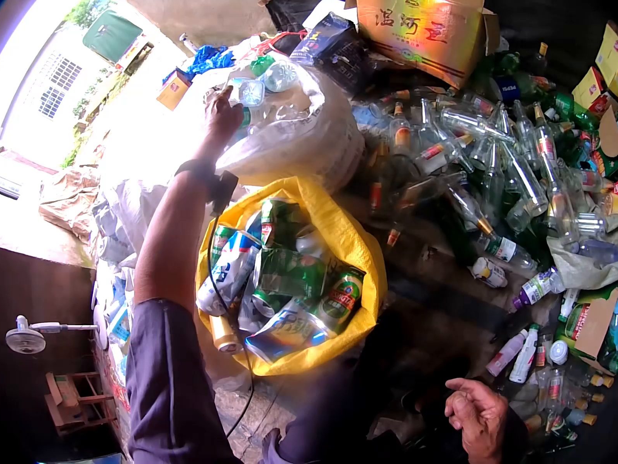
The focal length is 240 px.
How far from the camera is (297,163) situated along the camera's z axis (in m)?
0.519

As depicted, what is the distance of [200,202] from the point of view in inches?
11.27

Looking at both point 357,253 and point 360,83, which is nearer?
point 357,253

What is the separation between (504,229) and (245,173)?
31.17 inches

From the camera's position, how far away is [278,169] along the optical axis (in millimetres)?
510

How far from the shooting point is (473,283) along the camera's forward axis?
59.5 centimetres

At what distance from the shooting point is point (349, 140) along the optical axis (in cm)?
63.0

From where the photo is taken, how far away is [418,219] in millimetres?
659

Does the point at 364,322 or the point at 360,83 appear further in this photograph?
the point at 360,83

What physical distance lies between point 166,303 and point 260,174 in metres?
0.373

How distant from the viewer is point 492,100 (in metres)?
0.603

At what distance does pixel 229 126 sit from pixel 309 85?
7.02 inches

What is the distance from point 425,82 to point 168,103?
4.999 feet

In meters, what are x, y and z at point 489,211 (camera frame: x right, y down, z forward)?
(0.528, -0.062, 0.549)

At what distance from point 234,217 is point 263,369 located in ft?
1.063

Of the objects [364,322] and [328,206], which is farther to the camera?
[328,206]

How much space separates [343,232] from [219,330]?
0.974 ft

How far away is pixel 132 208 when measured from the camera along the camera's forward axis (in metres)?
0.459

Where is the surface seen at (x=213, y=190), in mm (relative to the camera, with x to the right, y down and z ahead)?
(-138, -59, 320)

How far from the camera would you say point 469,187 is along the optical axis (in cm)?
62.7

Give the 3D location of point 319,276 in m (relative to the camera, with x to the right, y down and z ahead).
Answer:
(0.017, 0.069, 0.371)

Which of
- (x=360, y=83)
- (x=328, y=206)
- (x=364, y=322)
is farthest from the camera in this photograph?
(x=360, y=83)

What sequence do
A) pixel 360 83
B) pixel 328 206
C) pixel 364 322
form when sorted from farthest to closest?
pixel 360 83 → pixel 328 206 → pixel 364 322
